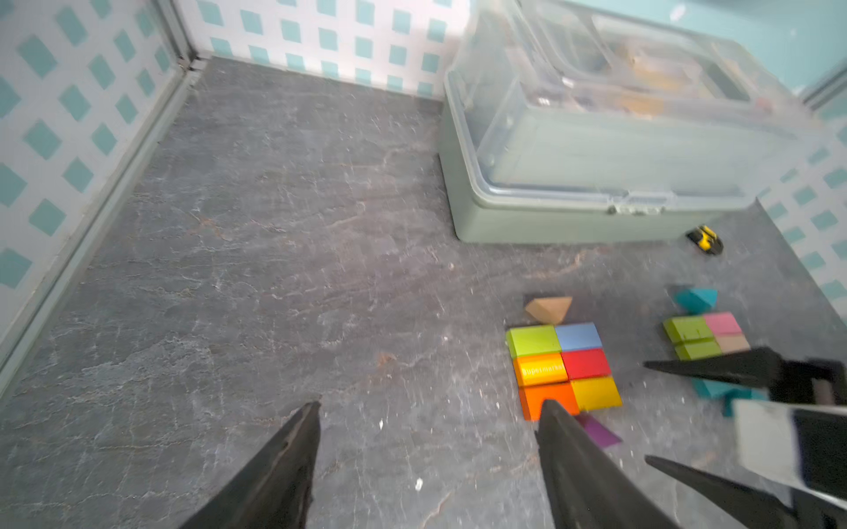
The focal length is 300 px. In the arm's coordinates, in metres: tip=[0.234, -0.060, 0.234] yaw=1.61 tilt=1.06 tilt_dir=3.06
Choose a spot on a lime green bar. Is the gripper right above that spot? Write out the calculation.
Lime green bar: at (530, 340)
Going straight down, the gripper lands at: (377, 449)
Offset right in the image ≈ 0.171 m
Offset up in the image ≈ 0.103 m
Image right, in the arm's axes = (cos(yaw), sin(yaw)) = (cos(1.61), sin(1.61)) = (-0.039, 0.999)
Image up, in the arm's axes = (-sin(yaw), cos(yaw)) = (-0.999, -0.039)
Move = offset right × image right + offset up × image up = 0.171 × (-0.039, 0.999) + 0.103 × (-0.999, -0.039) = (-0.110, 0.167) m
Goal = tip + move = (0.234, -0.060) + (-0.110, 0.167) = (0.124, 0.107) m
Length of the move = √((-0.110)² + 0.167²) = 0.200 m
Lined up (within 0.02 m)? 0.200 ≥ 0.02, so no
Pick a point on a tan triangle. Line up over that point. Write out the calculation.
Tan triangle: at (548, 309)
Going straight down, the gripper lands at: (377, 449)
Offset right in the image ≈ 0.202 m
Offset up in the image ≈ 0.142 m
Image right, in the arm's axes = (cos(yaw), sin(yaw)) = (cos(1.61), sin(1.61)) = (-0.039, 0.999)
Image up, in the arm's axes = (-sin(yaw), cos(yaw)) = (-0.999, -0.039)
Move = offset right × image right + offset up × image up = 0.202 × (-0.039, 0.999) + 0.142 × (-0.999, -0.039) = (-0.150, 0.196) m
Goal = tip + move = (0.234, -0.060) + (-0.150, 0.196) = (0.084, 0.136) m
Length of the move = √((-0.150)² + 0.196²) = 0.247 m
Already lined up (within 0.02 m)? 0.247 ≥ 0.02, so no
